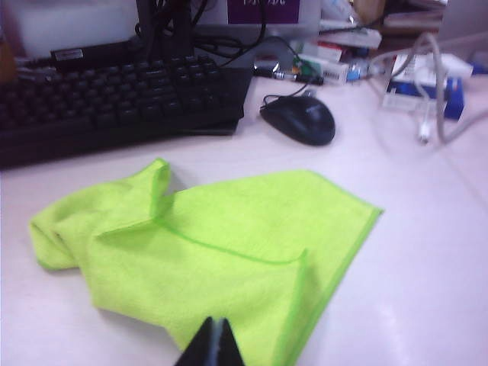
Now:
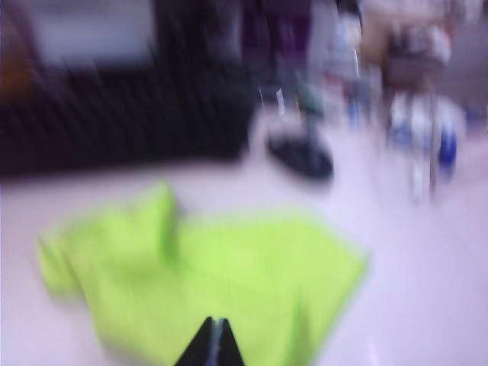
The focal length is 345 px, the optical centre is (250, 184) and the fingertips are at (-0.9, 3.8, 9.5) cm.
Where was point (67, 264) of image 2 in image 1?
[60, 242]
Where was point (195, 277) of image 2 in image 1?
[193, 244]
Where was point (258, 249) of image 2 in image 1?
[258, 211]
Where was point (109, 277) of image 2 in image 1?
[102, 252]
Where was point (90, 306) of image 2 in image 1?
[85, 280]
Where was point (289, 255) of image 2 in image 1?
[292, 214]
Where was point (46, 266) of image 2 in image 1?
[39, 246]
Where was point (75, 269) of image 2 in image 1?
[68, 246]
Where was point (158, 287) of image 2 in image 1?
[154, 258]
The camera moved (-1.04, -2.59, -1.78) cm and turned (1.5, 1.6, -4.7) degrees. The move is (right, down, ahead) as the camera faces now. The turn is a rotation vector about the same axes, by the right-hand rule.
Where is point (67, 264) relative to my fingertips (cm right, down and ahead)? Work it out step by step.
Same point in image 1: (60, 242)
Lens distortion: small
With the camera's turn undone = (60, 242) rotated by (-1.5, -1.6, 4.7) degrees = (42, 236)
Parallax in y = 236 − 264 = -28 px
Pixels from centre = 236 − 184 = 52 px
Depth = (focal length × move down − pixels from centre × move ahead) / parallax = (345 × (-2.59) − 52 × (-1.78)) / (-28) = (-893.55 − (-92.56)) / (-28) = -800.99 / (-28) = 28.6 cm
Right of the camera ≈ -15.0 cm
Down from the camera ≈ 6.6 cm
Offset = (right, down, depth) − fingertips = (-15.0, 6.6, 28.6) − (-0.9, 3.8, 9.5) = (-14.1, 2.8, 19.1) cm
Between the fingers? no
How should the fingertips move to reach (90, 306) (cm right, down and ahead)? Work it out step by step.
Same point in image 1: (85, 280)
Lens distortion: small
With the camera's turn undone = (85, 280) rotated by (-1.5, -1.6, 4.7) degrees = (64, 277)
Parallax in y = 277 − 306 = -29 px
Pixels from centre = 277 − 184 = 93 px
Depth = (focal length × move down − pixels from centre × move ahead) / parallax = (345 × (-2.59) − 93 × (-1.78)) / (-29) = (-893.55 − (-165.54)) / (-29) = -728.01 / (-29) = 25.1 cm
Right of the camera = (x − centre x) × depth / focal length = (90 − 250) × 25.1 / 345 = -11.6 cm
Down from the camera = (y − centre y) × depth / focal length = (306 − 184) × 25.1 / 345 = 8.9 cm
Offset = (right, down, depth) − fingertips = (-11.6, 8.9, 25.1) − (-0.9, 3.8, 9.5) = (-10.7, 5.1, 15.6) cm
Between the fingers? no
